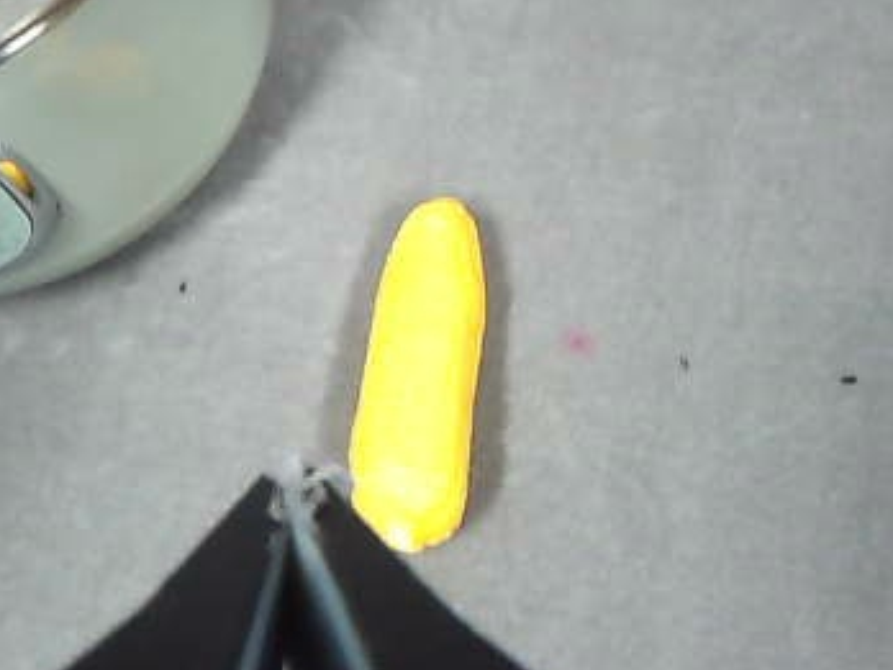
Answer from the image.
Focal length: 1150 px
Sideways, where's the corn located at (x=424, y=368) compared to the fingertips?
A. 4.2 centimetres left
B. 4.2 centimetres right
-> B
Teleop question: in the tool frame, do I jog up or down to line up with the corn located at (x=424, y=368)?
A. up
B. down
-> B
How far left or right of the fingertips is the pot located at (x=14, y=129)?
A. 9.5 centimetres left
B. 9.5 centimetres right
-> A
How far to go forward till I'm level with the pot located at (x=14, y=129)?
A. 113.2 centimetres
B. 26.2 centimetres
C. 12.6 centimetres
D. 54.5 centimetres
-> B
